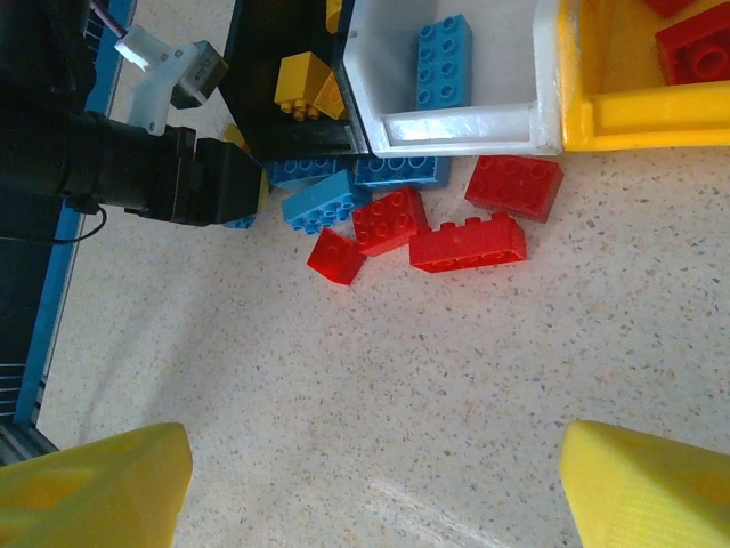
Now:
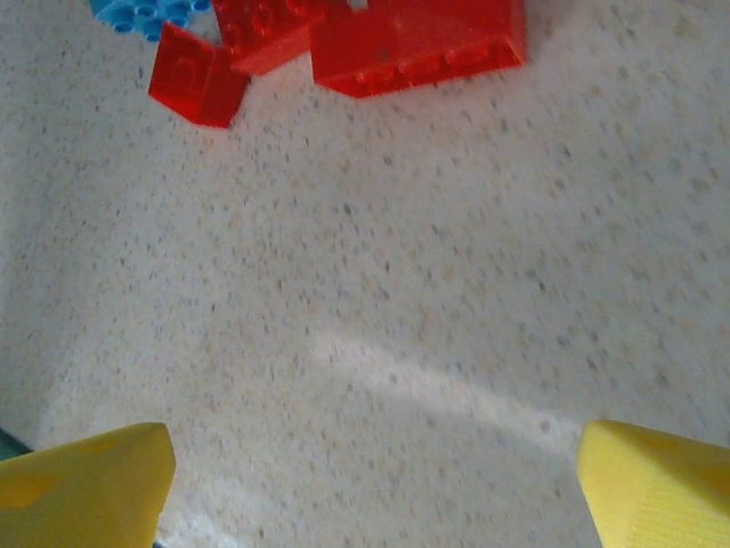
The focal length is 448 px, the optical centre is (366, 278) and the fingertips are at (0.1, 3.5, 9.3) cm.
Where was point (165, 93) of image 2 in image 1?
[318, 263]
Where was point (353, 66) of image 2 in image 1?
[431, 258]
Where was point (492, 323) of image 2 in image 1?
[513, 412]
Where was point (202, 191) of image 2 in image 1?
[325, 322]
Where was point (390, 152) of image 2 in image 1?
[450, 304]
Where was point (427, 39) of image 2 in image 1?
[472, 247]
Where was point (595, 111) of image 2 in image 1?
[565, 286]
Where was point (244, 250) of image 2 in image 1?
[349, 362]
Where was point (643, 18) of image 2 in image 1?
[585, 242]
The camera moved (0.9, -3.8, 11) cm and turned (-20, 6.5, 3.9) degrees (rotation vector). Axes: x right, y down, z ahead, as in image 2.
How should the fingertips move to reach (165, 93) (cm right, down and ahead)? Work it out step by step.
In image 1: (318, 263)
Lens distortion: small
Corrected for the turn = (318, 263) rotated by (20, -6.5, -3.9) degrees = (253, 101)
Shift in x = 253 - 165 = 88 px
Pixels from centre = 253 - 366 = -113 px
Depth = (focal length × move right - pixels from centre × move ahead) / shift = (448 × 0.9 - (-113) × 11) / 88 = (403.2 - (-1243)) / 88 = 1646.2 / 88 = 18.7 cm
Right of the camera = (x - centre x) × depth / focal length = (165 - 366) × 18.7 / 448 = -8.4 cm
Down from the camera = (y - centre y) × depth / focal length = (93 - 278) × 18.7 / 448 = -7.7 cm
From the fingertips = (right, down, depth) - fingertips = (-8.4, -7.7, 18.7) - (0.1, 3.5, 9.3) = (-8.5, -11.2, 9.4) cm
Between the fingers? no
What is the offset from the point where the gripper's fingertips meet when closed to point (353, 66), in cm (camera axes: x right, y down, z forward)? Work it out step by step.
In image 1: (431, 258)
Lens distortion: small, but the point shifts too little to triangulate reliably
Depth by eye ≈ 14.0 cm
Right of the camera = (x - centre x) × depth / focal length = (353 - 366) × 14.0 / 448 = -0.4 cm
Down from the camera = (y - centre y) × depth / focal length = (66 - 278) × 14.0 / 448 = -6.6 cm
From the fingertips = (right, down, depth) - fingertips = (-0.4, -6.6, 14.0) - (0.1, 3.5, 9.3) = (-0.5, -10.1, 4.7) cm
Between the fingers? no
